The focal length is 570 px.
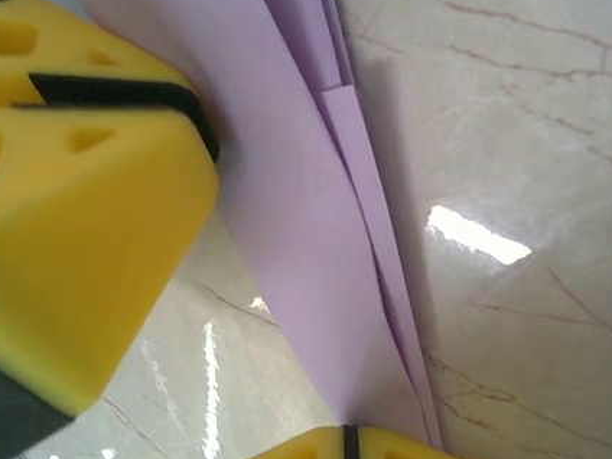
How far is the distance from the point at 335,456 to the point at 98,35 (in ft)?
0.23

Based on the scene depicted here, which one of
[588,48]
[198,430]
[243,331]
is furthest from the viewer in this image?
[198,430]

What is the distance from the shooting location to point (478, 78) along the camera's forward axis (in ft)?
0.20

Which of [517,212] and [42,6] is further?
[42,6]

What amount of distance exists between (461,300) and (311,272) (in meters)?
0.02

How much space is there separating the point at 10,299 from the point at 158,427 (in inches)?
4.06

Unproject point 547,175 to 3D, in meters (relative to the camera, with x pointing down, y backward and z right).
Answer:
(-0.006, -0.059, 0.026)

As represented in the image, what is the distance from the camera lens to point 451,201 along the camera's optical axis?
68 mm

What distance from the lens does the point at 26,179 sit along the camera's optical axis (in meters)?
0.06

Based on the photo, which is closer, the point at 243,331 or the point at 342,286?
the point at 342,286

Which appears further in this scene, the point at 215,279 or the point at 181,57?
the point at 215,279

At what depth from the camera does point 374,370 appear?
0.08 metres

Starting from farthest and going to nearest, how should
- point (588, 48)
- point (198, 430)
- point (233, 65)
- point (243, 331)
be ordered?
point (198, 430) > point (243, 331) > point (233, 65) > point (588, 48)

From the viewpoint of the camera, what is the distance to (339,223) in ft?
0.26

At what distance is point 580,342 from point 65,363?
57mm

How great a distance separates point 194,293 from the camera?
0.12 m

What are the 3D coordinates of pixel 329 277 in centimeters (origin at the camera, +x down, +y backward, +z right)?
(0.7, -8.3, 0.4)

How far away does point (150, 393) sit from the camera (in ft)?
0.47

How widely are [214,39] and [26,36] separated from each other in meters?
0.03

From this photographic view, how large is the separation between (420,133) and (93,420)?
0.507ft

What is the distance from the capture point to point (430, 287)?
74 millimetres

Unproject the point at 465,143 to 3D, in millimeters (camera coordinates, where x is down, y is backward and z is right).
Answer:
(-10, -64, 18)

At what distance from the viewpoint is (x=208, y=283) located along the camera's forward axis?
0.11 meters
